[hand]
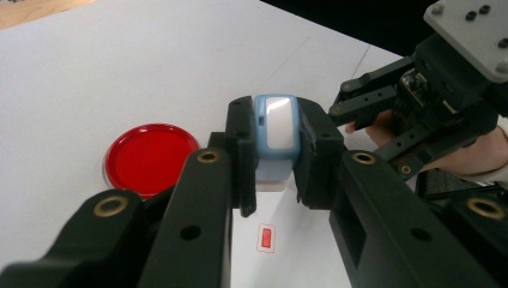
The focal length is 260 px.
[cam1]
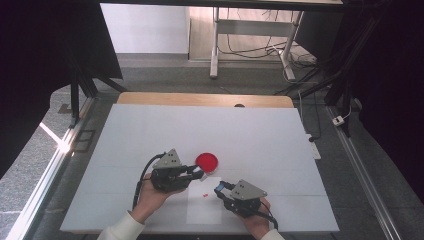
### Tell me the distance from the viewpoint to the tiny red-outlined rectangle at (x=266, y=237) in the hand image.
Close to 206mm.

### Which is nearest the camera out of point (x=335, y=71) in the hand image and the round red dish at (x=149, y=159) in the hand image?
I'd say the round red dish at (x=149, y=159) in the hand image.

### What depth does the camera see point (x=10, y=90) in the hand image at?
The camera is 254mm from point (x=10, y=90) in the hand image.

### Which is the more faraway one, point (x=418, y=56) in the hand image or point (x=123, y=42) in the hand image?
Point (x=123, y=42) in the hand image is further away.

